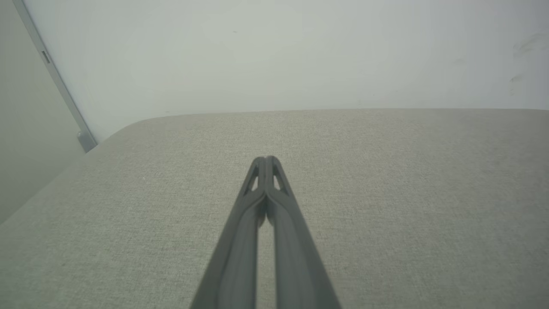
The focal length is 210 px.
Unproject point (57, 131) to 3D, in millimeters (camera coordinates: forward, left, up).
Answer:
(681, 751, 57)

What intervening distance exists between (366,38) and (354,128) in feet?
1.129

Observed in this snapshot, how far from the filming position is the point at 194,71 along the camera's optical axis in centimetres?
64.6

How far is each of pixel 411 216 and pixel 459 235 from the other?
0.045m

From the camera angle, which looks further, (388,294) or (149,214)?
(149,214)

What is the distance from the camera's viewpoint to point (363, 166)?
29.0 cm

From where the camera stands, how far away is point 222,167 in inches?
12.12

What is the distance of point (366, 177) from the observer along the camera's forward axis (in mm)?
273

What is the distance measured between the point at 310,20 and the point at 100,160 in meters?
0.584

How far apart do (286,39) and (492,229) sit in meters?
0.579

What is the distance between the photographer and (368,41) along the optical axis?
0.575 m

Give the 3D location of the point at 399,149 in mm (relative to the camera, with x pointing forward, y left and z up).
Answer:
(319, -194, -1)

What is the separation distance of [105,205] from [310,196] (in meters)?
0.264

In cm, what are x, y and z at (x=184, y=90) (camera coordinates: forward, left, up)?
(68.5, 29.9, 19.1)

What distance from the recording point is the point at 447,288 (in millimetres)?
169

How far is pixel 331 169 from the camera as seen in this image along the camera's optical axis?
0.289 m

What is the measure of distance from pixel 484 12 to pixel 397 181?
627mm

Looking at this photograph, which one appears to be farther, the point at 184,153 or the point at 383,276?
the point at 184,153

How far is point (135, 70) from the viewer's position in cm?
65.7

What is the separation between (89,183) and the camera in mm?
307

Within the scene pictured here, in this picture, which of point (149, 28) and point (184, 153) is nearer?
point (184, 153)

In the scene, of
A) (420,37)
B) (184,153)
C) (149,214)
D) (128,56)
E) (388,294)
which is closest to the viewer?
(388,294)

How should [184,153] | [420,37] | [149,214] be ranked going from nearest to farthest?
[149,214], [184,153], [420,37]
